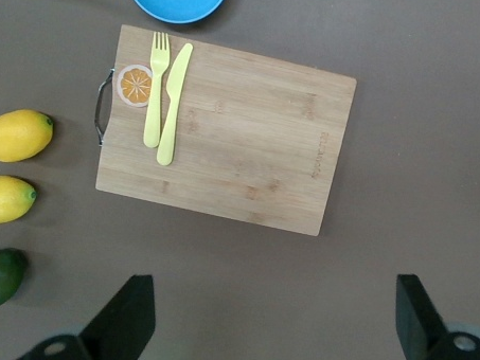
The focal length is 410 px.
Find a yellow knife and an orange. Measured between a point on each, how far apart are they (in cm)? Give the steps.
Yellow knife: pixel (175, 82), depth: about 56.3 cm
Orange: pixel (135, 78), depth: about 56.2 cm
Offset in the image plane: about 5.5 cm
Depth offset = 56.3 - 56.2 = 0.1 cm
Straight-line distance = sqrt(offset in the image plane^2 + depth offset^2) = sqrt(5.5^2 + 0.1^2) = 5.5 cm
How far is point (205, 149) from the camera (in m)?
0.583
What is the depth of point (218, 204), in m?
0.598
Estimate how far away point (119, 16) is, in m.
0.564
